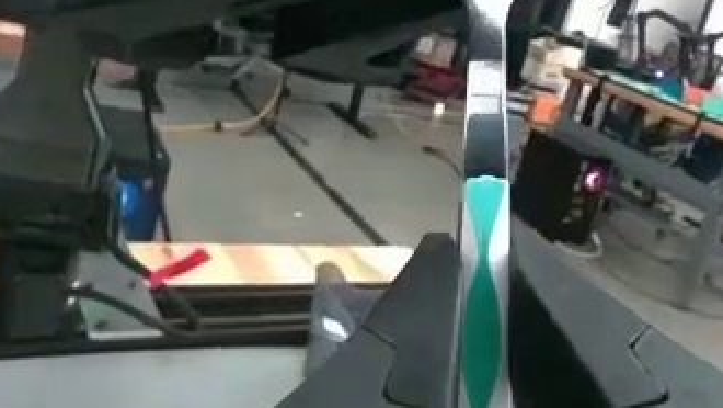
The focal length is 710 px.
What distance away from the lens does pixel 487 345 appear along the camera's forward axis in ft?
0.31

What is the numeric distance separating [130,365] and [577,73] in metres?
3.57

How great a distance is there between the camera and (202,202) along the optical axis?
2915mm

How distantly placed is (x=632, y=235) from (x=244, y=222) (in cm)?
206.4

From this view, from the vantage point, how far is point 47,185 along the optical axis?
441mm

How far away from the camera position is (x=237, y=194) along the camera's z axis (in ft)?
10.20

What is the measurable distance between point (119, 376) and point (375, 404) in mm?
476

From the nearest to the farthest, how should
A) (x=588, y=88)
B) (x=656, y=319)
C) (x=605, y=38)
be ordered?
1. (x=656, y=319)
2. (x=588, y=88)
3. (x=605, y=38)

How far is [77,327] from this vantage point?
1.674 feet

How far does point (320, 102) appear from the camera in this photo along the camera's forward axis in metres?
4.92

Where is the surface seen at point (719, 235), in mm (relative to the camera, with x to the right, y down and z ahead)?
(1595, 143, 3050)

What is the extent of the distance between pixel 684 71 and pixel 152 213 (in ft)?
9.27

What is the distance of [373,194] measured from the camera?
138.87 inches

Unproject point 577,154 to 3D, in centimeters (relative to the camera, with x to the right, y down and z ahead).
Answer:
(106.4, -24.3, 342.0)

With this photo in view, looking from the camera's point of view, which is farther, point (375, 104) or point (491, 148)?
point (375, 104)

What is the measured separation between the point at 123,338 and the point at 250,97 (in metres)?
4.21

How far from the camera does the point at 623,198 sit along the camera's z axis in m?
3.61

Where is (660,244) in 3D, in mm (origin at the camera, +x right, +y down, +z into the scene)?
(1539, 208, 3561)

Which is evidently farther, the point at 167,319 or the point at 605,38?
the point at 605,38

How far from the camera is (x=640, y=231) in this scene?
3.65 m

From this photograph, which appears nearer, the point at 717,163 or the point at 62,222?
the point at 62,222

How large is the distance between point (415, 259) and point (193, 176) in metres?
3.17

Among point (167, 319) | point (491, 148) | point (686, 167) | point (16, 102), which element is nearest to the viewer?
point (491, 148)
